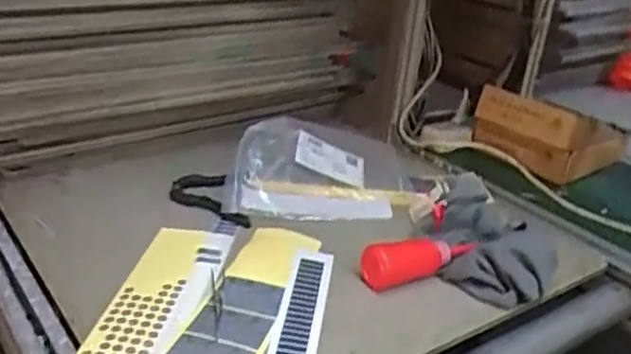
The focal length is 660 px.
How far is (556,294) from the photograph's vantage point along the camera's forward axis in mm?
765

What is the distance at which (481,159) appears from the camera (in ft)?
4.073

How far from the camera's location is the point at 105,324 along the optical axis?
2.031ft

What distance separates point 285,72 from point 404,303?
0.688m

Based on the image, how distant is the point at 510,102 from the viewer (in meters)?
1.138

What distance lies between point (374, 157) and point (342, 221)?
0.610 feet

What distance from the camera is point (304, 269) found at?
75.4cm

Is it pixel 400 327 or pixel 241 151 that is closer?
pixel 400 327

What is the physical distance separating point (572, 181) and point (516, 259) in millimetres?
442

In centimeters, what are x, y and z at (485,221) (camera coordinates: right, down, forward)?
(21.9, 5.7, 84.8)

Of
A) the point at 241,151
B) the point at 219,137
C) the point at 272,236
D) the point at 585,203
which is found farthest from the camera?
the point at 219,137

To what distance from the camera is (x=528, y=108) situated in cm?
112.4

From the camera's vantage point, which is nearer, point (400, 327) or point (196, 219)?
point (400, 327)

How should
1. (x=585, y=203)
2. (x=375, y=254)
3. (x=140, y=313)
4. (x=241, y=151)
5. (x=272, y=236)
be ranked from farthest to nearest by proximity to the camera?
(x=585, y=203)
(x=241, y=151)
(x=272, y=236)
(x=375, y=254)
(x=140, y=313)

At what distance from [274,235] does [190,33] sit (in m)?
0.505

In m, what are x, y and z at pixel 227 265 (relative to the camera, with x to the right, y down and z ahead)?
(-0.099, 0.100, 0.743)

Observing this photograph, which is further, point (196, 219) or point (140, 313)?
point (196, 219)

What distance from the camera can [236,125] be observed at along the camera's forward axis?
46.38 inches

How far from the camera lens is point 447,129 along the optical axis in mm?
1256

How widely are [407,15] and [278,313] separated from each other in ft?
2.246

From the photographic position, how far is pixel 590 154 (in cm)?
112.1

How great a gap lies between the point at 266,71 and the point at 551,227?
608mm

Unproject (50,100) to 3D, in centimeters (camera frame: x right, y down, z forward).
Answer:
(-34.4, -9.9, 85.4)
